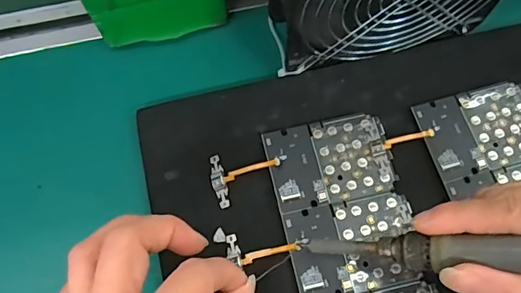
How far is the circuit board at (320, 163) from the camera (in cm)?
29.5
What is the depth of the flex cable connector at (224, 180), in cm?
29.3
